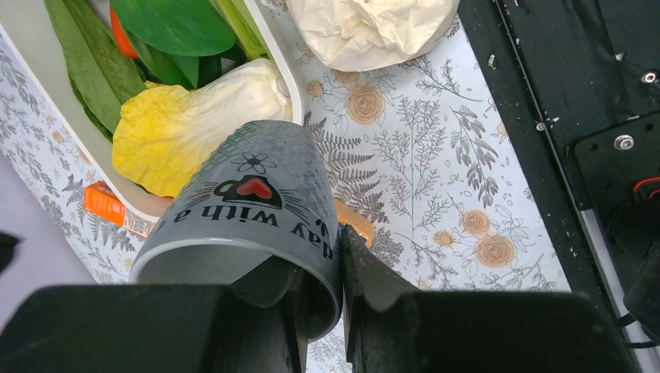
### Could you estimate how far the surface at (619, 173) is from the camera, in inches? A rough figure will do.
12

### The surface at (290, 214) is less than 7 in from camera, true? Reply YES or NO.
YES

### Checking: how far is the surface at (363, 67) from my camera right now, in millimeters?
233

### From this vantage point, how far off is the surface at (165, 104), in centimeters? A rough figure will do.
33

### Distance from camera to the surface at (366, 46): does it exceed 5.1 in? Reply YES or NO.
YES

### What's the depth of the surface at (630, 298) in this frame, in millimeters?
236

